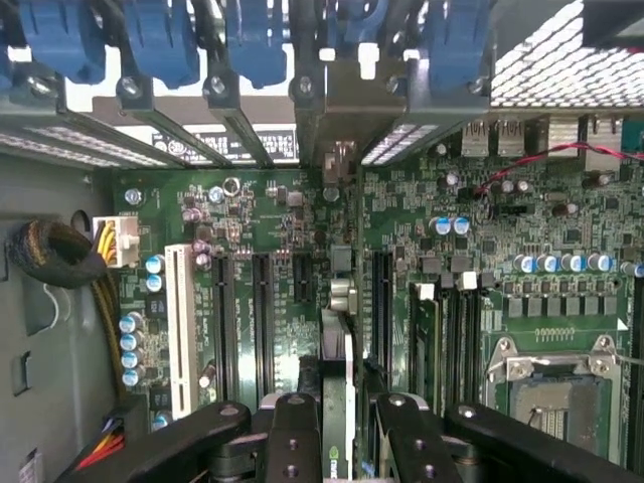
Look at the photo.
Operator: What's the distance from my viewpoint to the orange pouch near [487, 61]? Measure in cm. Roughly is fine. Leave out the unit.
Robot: Orange pouch not found
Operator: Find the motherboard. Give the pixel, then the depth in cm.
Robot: [273, 252], 20 cm
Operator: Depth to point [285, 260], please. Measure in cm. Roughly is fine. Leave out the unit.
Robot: 20
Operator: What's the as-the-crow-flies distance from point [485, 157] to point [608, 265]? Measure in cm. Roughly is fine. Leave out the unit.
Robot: 9
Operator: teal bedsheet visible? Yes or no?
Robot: No
